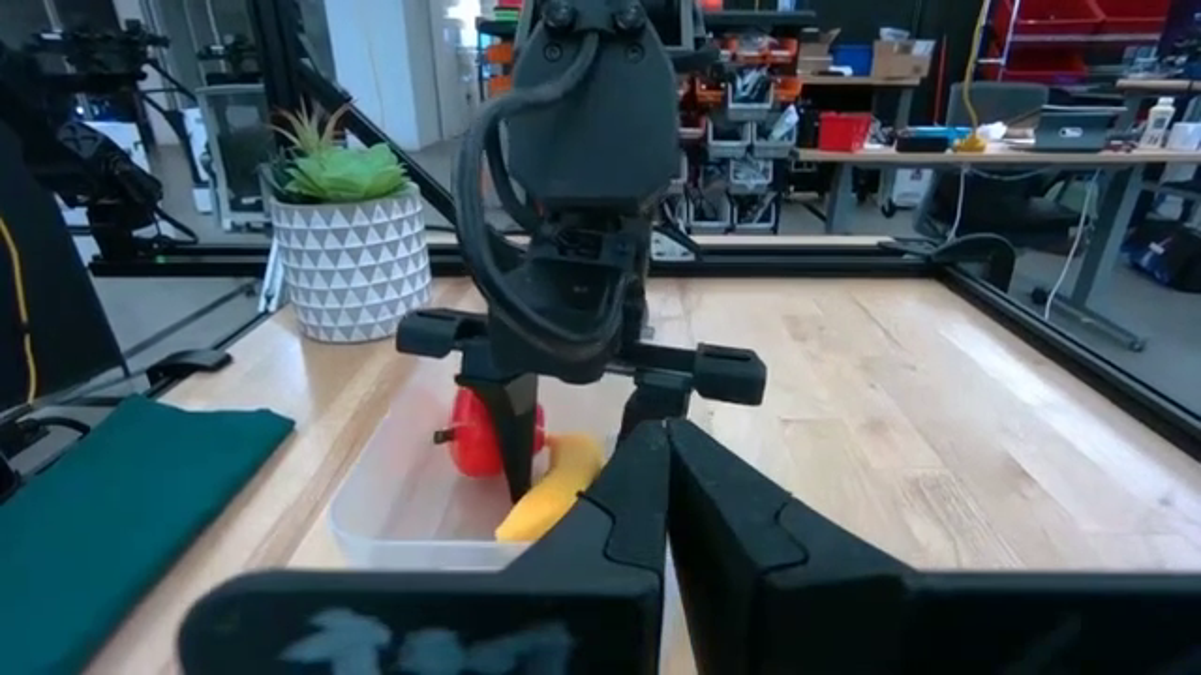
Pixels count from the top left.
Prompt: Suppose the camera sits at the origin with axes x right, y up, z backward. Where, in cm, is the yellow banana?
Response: (-1.5, -6.5, -34.4)

